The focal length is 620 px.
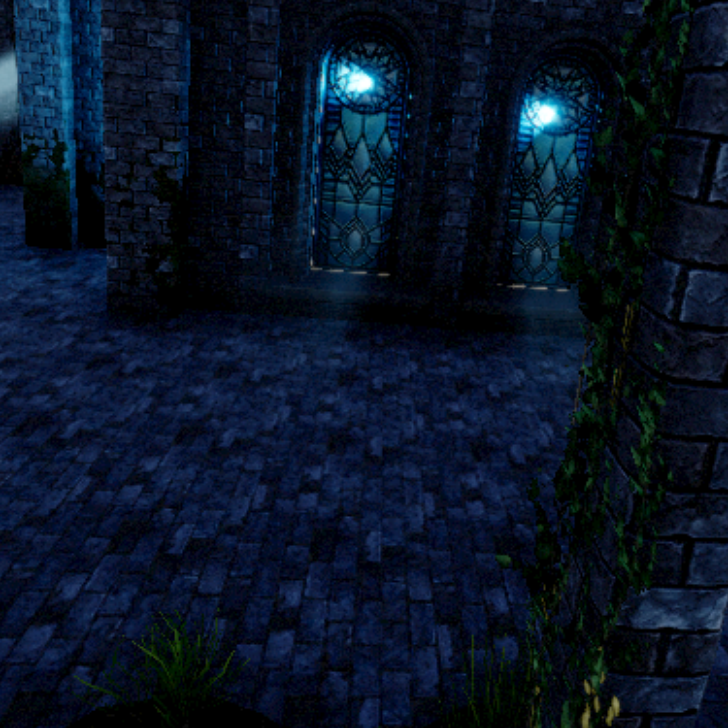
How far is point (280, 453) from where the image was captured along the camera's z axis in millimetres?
6485

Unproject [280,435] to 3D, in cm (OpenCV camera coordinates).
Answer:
(-82, 69, 678)

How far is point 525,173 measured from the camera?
9360 mm

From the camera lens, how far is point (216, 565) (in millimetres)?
5075

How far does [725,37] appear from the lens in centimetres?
158

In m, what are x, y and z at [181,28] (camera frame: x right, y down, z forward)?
(-2.43, -4.51, 8.04)

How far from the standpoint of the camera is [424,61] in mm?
8148

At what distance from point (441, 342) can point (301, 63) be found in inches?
178

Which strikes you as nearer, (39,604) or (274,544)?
(39,604)

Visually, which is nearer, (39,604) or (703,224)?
(703,224)

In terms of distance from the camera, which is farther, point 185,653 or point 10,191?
point 10,191

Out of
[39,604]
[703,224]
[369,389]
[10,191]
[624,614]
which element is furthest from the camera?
[10,191]

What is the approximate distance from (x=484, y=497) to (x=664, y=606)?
366cm

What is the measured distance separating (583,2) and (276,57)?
14.7ft

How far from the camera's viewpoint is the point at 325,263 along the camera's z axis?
10.1 metres

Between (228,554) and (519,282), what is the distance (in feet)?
22.0

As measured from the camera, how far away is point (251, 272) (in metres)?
9.72

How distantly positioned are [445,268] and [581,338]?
2.61m

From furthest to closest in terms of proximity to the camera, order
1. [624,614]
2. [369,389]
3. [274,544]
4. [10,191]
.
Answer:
1. [10,191]
2. [369,389]
3. [274,544]
4. [624,614]

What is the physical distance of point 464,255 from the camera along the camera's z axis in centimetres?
955

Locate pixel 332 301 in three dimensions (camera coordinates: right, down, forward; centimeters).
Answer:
(-44, -99, 954)

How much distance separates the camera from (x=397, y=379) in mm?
8180

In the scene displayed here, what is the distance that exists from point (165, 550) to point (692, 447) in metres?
4.20
